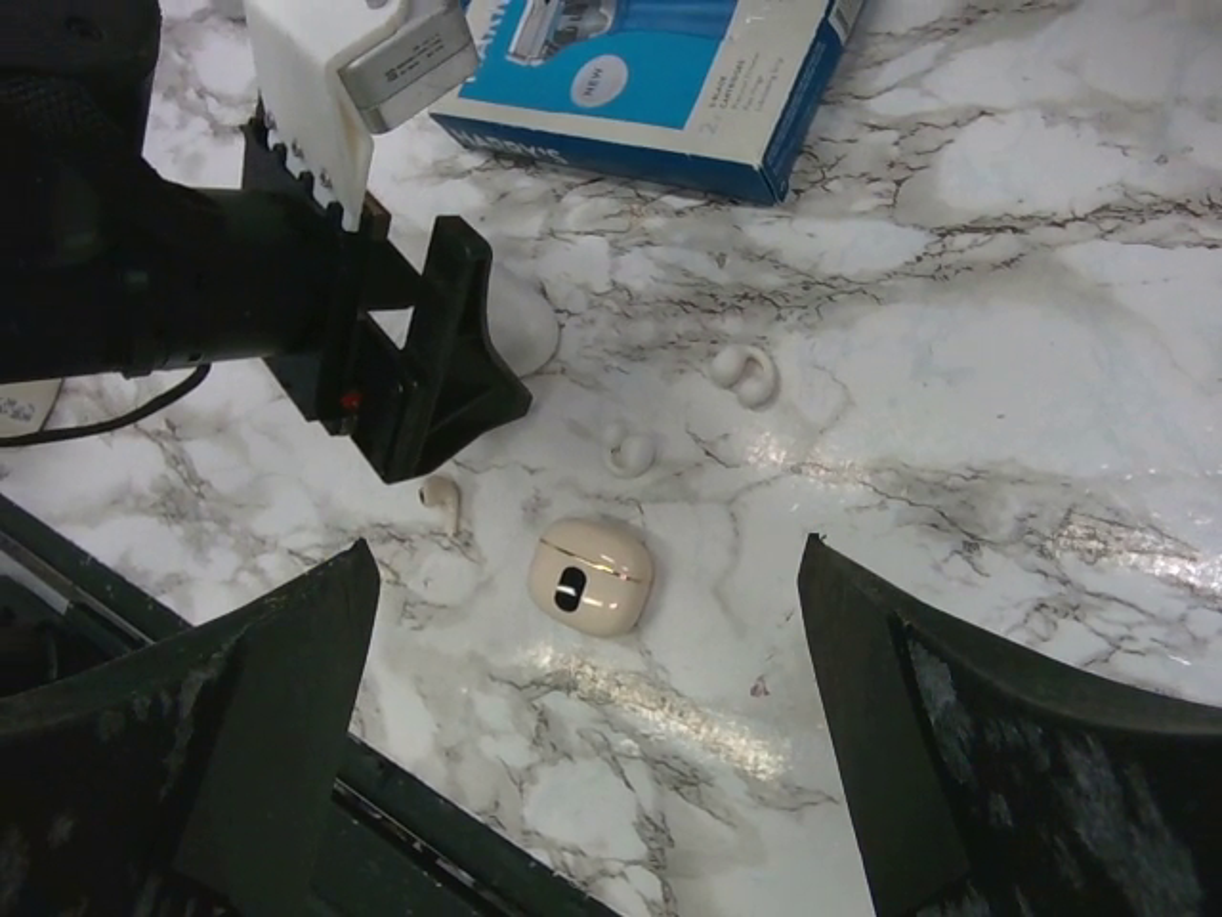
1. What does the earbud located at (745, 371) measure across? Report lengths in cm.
2.0 centimeters
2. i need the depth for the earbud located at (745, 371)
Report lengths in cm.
31.8 centimeters
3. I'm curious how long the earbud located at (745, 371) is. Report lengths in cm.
2.8 centimeters
